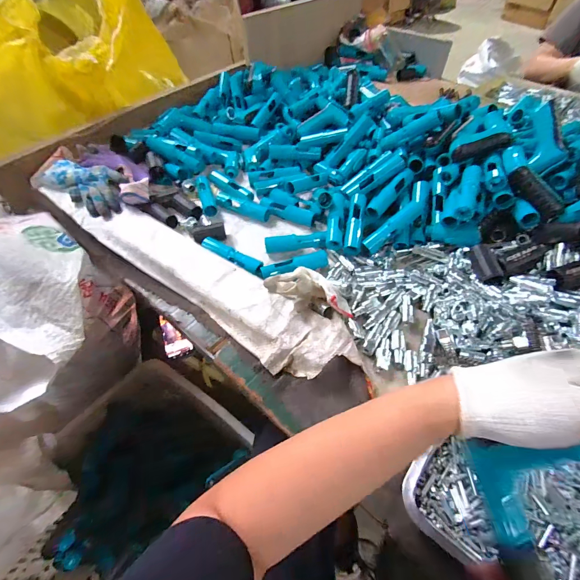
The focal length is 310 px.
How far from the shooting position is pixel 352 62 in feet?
3.664

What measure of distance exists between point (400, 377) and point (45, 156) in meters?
0.834

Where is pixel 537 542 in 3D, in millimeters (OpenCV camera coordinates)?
(256, 261, 324)

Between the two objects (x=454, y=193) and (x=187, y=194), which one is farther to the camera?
(x=187, y=194)

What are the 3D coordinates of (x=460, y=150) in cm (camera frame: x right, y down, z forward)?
(30.8, -25.2, 56.7)

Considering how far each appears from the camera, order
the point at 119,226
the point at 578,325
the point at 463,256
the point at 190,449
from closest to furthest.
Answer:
1. the point at 578,325
2. the point at 463,256
3. the point at 119,226
4. the point at 190,449

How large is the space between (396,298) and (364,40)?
3.402 feet

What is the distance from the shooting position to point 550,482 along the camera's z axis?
34.7cm

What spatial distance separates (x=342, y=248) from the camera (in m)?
0.574

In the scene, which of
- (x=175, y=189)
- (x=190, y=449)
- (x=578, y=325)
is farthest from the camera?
(x=190, y=449)

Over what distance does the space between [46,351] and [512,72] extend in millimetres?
1917

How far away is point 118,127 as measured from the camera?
74.7cm

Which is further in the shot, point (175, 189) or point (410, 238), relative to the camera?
point (175, 189)

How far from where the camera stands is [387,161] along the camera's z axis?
62.0 cm

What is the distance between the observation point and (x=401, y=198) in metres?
0.599

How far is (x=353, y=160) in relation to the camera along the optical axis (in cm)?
67.8

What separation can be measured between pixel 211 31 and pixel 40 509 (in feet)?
7.668

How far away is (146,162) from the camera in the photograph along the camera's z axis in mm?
692

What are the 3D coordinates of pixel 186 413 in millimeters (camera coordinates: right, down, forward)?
(-290, 347, 880)

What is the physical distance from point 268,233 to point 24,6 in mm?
823

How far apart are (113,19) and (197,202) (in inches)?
23.77

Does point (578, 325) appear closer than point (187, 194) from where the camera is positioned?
Yes

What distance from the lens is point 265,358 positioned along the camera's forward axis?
0.450 metres
